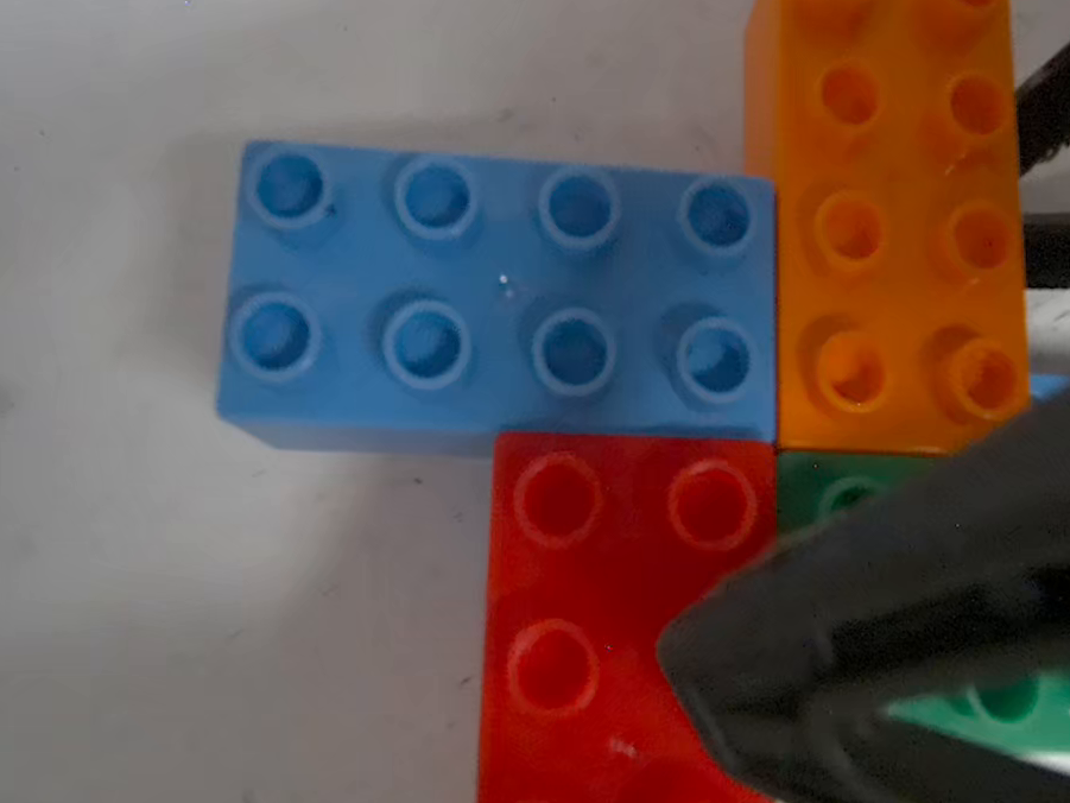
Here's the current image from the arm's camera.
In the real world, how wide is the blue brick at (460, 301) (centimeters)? 3.0 cm
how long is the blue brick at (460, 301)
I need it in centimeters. 6.0 cm
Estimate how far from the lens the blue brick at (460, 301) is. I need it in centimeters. 9.0 cm
